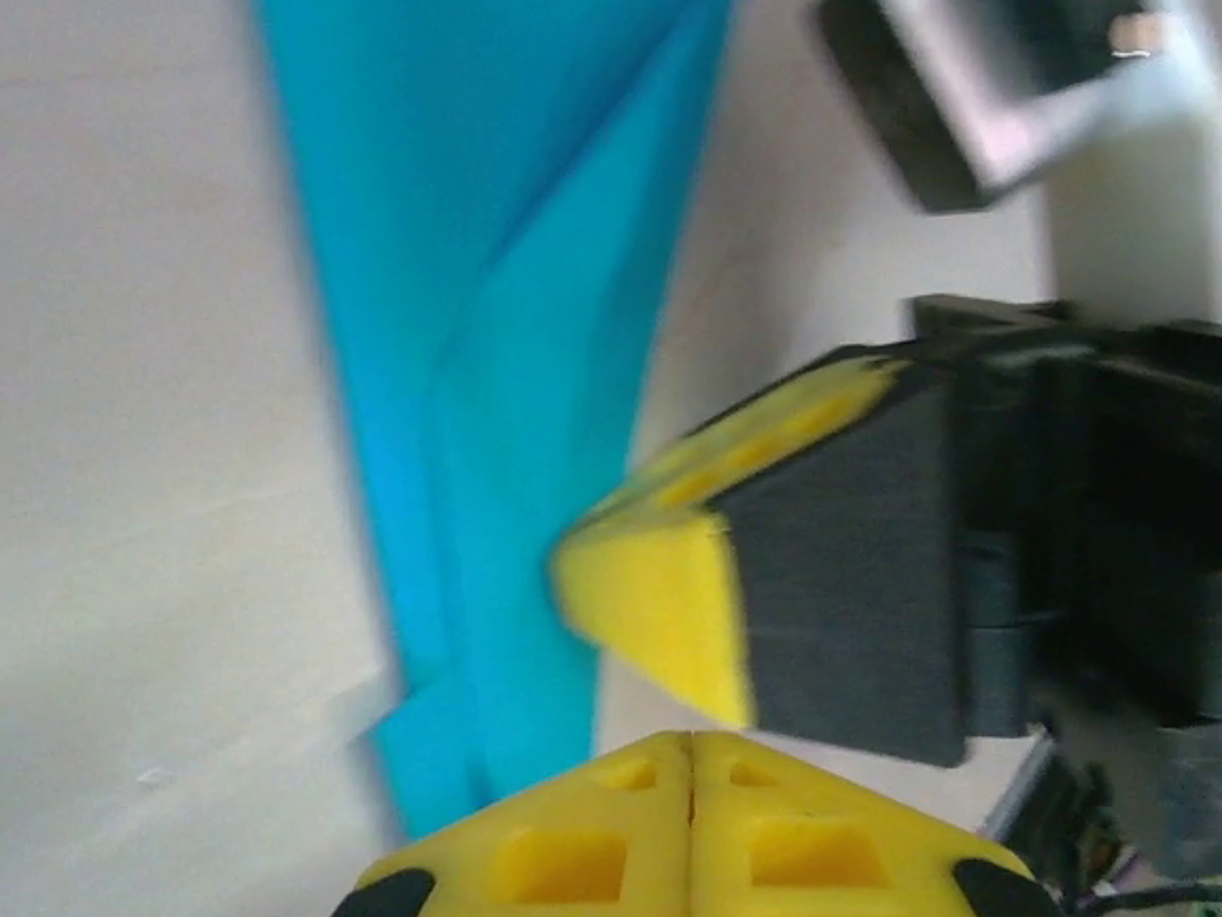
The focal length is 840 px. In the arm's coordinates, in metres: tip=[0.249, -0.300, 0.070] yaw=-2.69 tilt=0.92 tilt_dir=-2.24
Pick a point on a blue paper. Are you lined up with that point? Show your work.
Blue paper: pixel (497, 132)
Spot straight below the gripper: (432, 675)
Gap right in the image ~ 0.012 m
Gap up in the image ~ 0.083 m
Image right, in the arm's axes = (cos(yaw), sin(yaw)) = (cos(-2.69), sin(-2.69)) = (-0.900, -0.436)
Image up, in the arm's axes = (-sin(yaw), cos(yaw)) = (0.436, -0.900)
Move = gap right * image right + gap up * image up = 0.012 * (-0.900, -0.436) + 0.083 * (0.436, -0.900) = (0.025, -0.080) m
Goal = tip + move = (0.249, -0.300) + (0.025, -0.080) = (0.274, -0.380) m
Distance to move = sqrt(0.025**2 + (-0.080)**2) = 0.084 m
Lined up (within 0.02 m)? 0.084 >= 0.02, so no
